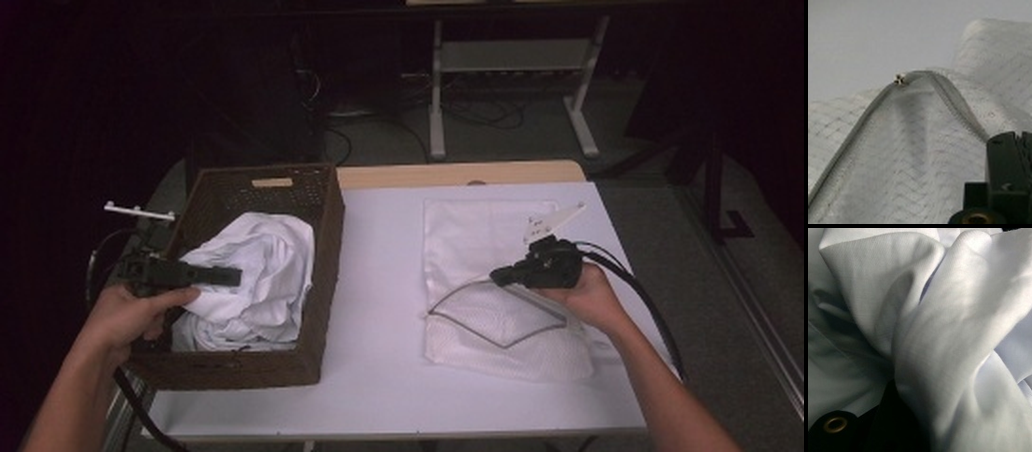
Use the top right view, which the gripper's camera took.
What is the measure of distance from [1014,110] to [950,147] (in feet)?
0.124

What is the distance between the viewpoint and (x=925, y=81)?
21.7 cm

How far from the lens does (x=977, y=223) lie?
0.072 m

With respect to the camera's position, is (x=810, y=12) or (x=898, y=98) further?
(x=810, y=12)

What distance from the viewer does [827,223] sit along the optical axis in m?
0.189

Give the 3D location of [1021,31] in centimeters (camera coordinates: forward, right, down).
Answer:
(23.3, 6.5, -5.2)

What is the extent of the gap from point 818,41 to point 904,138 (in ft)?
0.393

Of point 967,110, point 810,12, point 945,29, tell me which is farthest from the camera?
point 810,12

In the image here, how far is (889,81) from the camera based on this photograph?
240 millimetres

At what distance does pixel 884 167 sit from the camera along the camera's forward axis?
0.197 metres

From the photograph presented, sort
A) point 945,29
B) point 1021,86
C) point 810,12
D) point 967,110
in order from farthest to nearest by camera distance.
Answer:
point 810,12 → point 945,29 → point 1021,86 → point 967,110

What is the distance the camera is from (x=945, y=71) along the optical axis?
0.206m

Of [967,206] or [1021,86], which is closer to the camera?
[967,206]

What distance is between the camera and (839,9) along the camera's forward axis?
0.295 metres

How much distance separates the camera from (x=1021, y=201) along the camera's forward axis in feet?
0.243

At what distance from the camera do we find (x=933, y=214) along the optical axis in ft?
0.570

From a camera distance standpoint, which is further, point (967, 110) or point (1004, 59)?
point (1004, 59)

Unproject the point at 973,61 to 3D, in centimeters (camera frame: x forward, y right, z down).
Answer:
(22.3, 3.3, -3.1)

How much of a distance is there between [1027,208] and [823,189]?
145mm

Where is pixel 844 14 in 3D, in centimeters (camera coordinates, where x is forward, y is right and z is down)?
(29.1, -5.5, -7.2)

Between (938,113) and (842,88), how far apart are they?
76 millimetres

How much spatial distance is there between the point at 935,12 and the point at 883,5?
0.140 ft

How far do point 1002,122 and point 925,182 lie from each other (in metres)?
0.050
